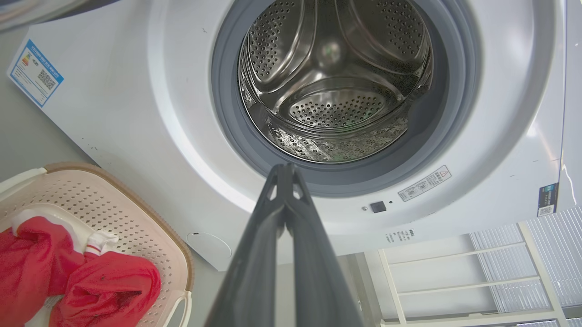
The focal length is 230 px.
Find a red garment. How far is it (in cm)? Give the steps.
Position in the image: (114, 286)
Edge pixels: (66, 289), (160, 289)
Size in the image = 160 - 66 = 94 px
True size ≈ 13.7 cm
Distance from the camera = focal length * true size / size in the image = 230 * 13.7 / 94 = 33.5 cm
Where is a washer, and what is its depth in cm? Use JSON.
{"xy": [150, 105], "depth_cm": 33.5}
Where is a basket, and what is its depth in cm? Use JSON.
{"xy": [71, 190], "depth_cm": 35.0}
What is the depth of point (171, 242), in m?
0.408
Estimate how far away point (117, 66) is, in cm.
30.9
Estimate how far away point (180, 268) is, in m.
0.416
